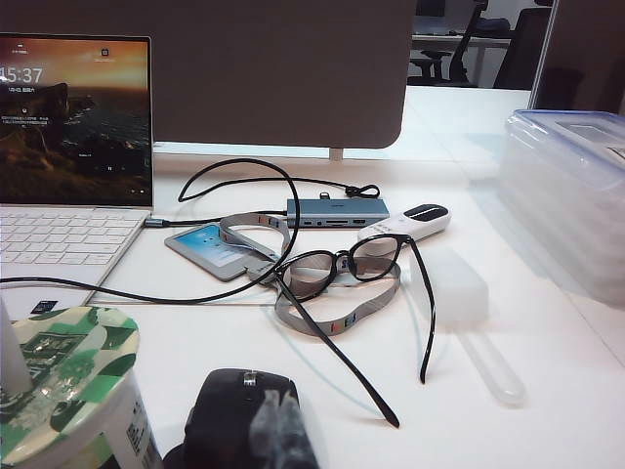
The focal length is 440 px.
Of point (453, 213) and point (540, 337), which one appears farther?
point (453, 213)

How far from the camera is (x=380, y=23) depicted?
640 millimetres

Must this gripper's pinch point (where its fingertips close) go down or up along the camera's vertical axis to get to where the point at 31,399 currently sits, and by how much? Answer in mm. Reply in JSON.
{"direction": "down", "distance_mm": 25}

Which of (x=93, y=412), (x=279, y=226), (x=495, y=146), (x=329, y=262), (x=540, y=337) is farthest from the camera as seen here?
(x=495, y=146)

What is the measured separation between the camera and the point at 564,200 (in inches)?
17.73

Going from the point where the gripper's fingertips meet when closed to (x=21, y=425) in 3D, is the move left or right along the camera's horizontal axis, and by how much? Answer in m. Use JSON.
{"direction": "left", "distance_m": 0.094}

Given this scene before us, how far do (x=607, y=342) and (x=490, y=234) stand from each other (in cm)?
18.7

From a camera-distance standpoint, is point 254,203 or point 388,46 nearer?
point 254,203

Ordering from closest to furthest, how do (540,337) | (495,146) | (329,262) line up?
(540,337) → (329,262) → (495,146)

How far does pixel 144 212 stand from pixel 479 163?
0.533 metres

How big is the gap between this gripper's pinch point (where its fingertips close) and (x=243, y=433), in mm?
143

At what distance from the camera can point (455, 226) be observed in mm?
530

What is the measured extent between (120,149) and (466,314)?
0.419 m

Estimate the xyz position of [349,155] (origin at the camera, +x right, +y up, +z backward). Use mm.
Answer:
(53, 132, -762)

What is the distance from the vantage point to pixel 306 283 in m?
0.389

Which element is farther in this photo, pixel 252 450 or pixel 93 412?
pixel 93 412

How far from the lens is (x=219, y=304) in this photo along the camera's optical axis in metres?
0.381

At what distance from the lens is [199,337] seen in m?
0.344

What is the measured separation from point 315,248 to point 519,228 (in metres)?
0.250

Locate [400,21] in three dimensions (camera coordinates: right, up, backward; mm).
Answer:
(118, 303, -638)

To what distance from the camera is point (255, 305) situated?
38.2cm

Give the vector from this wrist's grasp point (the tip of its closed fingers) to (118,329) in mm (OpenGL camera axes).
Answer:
(-78, -5, -99)

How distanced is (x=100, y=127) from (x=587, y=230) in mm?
528

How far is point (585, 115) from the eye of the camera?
1.822ft

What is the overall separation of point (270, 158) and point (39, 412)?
60.4 cm

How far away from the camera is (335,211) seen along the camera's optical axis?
521mm

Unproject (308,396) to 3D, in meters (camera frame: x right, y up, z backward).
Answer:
(-0.007, -0.109, -0.297)
